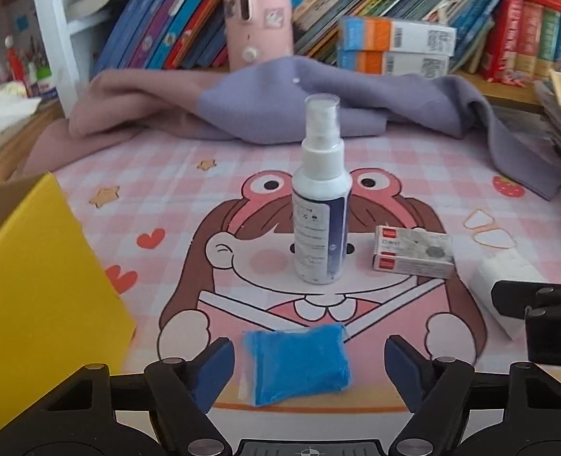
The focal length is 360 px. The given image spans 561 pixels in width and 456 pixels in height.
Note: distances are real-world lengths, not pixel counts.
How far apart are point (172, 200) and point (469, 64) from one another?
456mm

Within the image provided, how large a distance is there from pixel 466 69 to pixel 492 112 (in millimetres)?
189

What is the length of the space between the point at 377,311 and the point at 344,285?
1.14 inches

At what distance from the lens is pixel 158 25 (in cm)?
45.7

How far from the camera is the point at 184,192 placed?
32.0 centimetres

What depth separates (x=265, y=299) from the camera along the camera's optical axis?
0.223 metres

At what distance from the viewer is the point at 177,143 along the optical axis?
15.53 inches

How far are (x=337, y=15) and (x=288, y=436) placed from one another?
480 millimetres

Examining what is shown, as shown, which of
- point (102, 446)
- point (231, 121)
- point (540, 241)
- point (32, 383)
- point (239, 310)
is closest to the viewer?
point (102, 446)

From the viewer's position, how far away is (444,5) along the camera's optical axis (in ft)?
1.256

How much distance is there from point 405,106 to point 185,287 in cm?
29.0

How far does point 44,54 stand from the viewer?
54.4 centimetres

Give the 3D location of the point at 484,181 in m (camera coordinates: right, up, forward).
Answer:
(0.196, 0.049, 0.305)

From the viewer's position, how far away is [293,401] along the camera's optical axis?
170 mm

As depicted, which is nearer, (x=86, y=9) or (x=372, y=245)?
(x=372, y=245)

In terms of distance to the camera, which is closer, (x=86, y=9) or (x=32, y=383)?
(x=32, y=383)

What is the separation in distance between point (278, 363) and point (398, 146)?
0.268m

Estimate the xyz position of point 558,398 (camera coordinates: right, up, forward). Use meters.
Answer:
(0.068, -0.041, 0.060)

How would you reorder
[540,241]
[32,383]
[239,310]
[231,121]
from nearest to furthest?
1. [32,383]
2. [239,310]
3. [540,241]
4. [231,121]

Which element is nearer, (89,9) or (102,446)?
(102,446)

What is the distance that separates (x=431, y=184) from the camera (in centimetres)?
30.3

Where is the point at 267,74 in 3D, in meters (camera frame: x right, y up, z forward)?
(-0.016, 0.159, 0.348)

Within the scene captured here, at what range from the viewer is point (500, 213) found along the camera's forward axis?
10.58 inches
